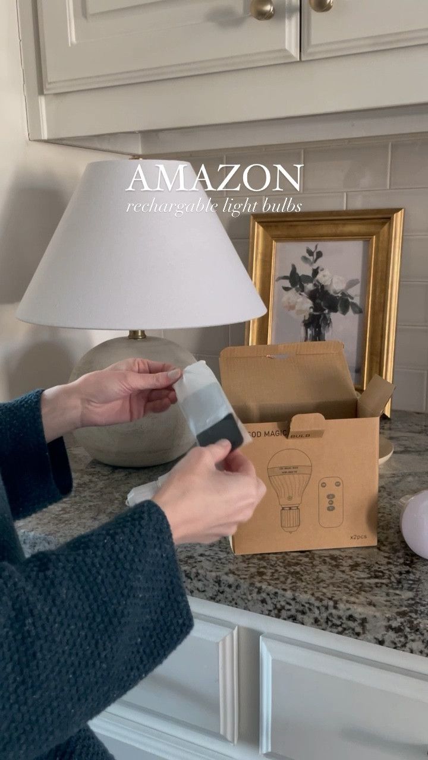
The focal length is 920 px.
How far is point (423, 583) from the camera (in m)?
0.874
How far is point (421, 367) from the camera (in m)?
1.280
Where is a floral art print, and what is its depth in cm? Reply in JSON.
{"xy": [321, 295], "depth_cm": 127.7}
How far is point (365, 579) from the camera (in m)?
0.884
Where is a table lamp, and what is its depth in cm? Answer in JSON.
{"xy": [140, 285], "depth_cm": 101.1}
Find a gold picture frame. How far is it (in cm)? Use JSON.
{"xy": [376, 274], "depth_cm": 123.7}
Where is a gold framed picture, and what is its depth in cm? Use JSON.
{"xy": [330, 282], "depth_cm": 127.0}
